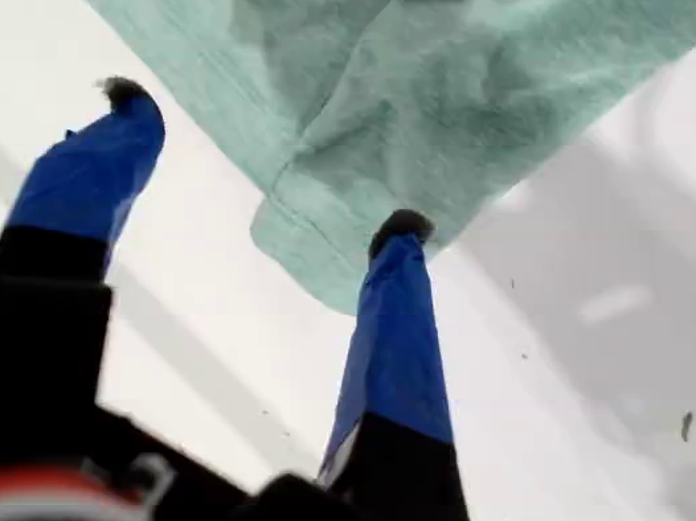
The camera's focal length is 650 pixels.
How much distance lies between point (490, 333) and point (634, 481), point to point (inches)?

2.7

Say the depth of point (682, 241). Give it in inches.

6.2

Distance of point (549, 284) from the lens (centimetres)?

18.1

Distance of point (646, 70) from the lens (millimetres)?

138

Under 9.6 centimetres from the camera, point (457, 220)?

no

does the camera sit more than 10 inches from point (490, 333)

no

